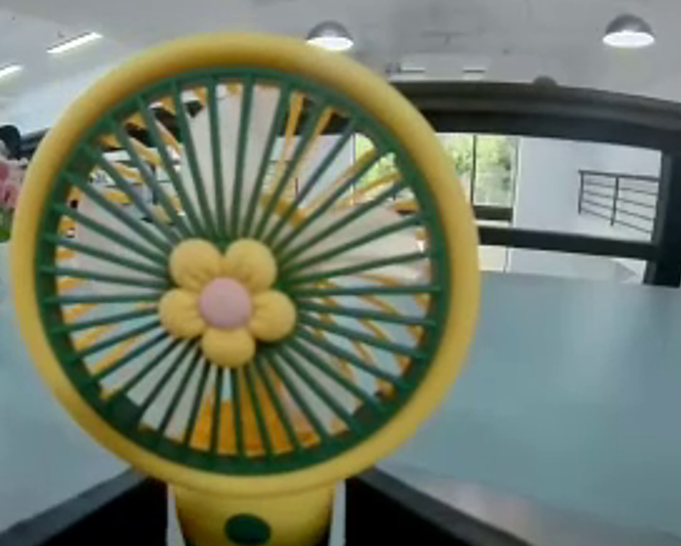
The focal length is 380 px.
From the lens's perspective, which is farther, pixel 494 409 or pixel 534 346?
pixel 534 346

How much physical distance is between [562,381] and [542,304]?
16.9 cm

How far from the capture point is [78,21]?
237.4 cm

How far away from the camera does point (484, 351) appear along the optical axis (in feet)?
0.98

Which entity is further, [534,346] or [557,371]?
[534,346]

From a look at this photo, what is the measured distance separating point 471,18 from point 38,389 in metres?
6.16

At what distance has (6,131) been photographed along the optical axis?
536 millimetres

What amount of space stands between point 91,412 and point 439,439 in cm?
18.0

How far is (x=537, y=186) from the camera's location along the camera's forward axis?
21.464ft

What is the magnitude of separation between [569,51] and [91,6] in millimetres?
6147

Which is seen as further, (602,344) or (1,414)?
(602,344)

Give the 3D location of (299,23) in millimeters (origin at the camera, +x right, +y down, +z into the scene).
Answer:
(-466, -3631, 4911)

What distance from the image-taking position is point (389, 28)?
5127 mm

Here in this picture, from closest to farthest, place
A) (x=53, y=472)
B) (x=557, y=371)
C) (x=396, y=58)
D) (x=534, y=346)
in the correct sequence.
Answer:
1. (x=53, y=472)
2. (x=557, y=371)
3. (x=534, y=346)
4. (x=396, y=58)

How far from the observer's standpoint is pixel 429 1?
4454mm

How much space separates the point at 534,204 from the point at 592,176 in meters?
1.12

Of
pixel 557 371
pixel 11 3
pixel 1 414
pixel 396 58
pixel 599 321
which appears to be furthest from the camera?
pixel 396 58

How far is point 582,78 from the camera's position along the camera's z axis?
5.34 metres

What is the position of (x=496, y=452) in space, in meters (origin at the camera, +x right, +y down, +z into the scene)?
(0.084, 0.092, 0.188)

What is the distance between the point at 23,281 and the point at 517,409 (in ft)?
0.83

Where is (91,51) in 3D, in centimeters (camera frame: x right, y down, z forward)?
(-333.2, -316.7, 405.6)

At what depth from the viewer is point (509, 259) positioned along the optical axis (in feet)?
22.49

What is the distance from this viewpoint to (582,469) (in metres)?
0.17
